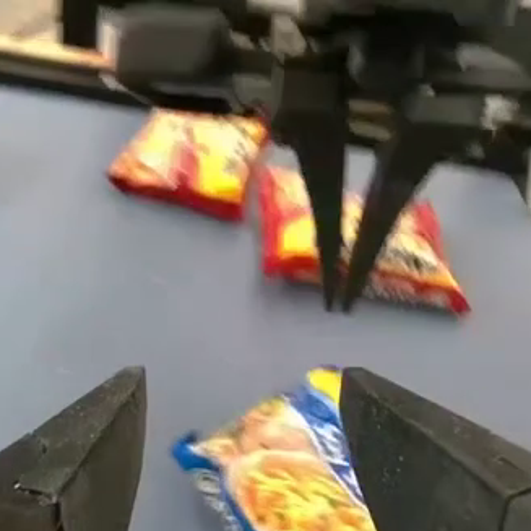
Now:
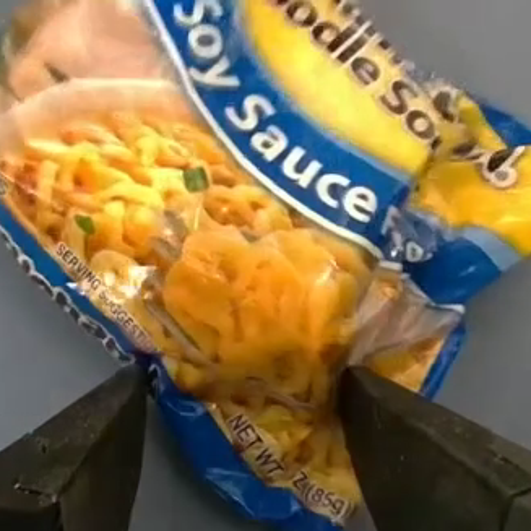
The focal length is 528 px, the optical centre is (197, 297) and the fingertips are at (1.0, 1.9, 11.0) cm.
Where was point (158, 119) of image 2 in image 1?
[312, 473]
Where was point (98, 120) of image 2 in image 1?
[284, 469]
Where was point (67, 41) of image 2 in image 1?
[269, 433]
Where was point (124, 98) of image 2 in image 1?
[296, 461]
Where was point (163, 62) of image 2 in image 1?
[313, 449]
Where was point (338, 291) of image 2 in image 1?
out of view
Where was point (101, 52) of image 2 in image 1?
[285, 440]
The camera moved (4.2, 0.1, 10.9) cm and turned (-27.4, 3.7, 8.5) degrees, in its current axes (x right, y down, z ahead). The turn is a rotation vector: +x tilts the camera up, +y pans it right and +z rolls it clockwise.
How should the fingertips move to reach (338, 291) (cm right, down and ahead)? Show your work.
Match in image 1: out of view, so can't triangulate
Estimated depth ≈ 9.0 cm
Right of the camera = (x − centre x) × depth / focal length = (338 − 197) × 9.0 / 528 = 2.4 cm
Down from the camera = (y − centre y) × depth / focal length = (291 − 297) × 9.0 / 528 = -0.1 cm
Offset = (right, down, depth) − fingertips = (2.4, -0.1, 9.0) − (1.0, 1.9, 11.0) = (1.4, -2.0, -2.0) cm
Between the fingers? no
